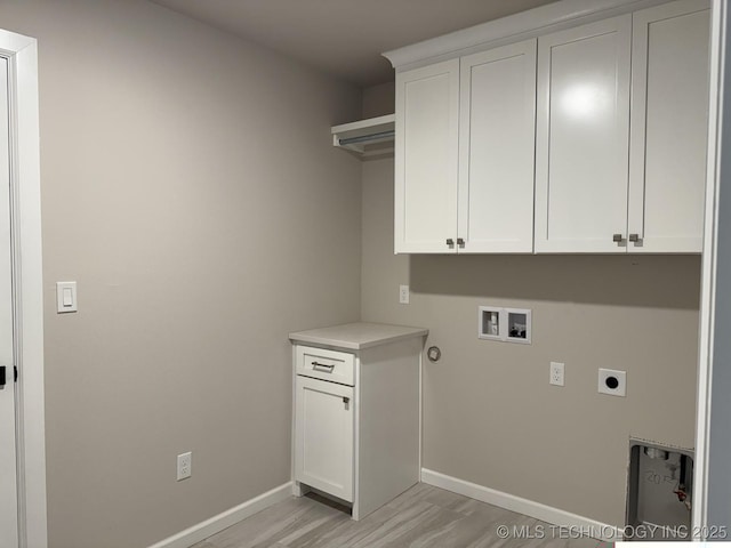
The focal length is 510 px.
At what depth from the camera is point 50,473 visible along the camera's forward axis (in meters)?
1.96

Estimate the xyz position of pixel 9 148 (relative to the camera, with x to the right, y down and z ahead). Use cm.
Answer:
(-128, -45, 184)

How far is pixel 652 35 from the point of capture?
198cm

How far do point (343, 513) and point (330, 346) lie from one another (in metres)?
0.89

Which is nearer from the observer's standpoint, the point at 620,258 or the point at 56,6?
the point at 56,6

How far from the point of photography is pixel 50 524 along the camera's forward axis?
6.47 feet

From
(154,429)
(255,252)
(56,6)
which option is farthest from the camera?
(255,252)

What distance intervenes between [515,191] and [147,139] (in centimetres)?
166

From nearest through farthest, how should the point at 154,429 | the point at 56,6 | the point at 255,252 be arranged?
the point at 56,6 < the point at 154,429 < the point at 255,252

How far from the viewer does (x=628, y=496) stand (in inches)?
90.7

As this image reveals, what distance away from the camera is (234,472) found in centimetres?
265

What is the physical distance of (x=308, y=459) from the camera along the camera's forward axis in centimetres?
286

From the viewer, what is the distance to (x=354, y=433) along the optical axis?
104 inches

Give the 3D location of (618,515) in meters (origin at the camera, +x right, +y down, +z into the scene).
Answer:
(1.20, 1.14, 2.42)

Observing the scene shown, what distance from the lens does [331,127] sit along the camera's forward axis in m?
3.19

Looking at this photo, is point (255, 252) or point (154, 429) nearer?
point (154, 429)

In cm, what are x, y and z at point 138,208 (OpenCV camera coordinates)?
(-99, -29, 222)

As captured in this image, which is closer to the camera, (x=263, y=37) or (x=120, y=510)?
(x=120, y=510)

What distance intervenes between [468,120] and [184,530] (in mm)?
2390

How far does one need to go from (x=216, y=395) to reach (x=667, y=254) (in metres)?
2.15

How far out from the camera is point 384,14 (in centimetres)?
237

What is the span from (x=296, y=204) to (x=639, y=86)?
179 centimetres

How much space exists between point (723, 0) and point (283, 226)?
253 cm
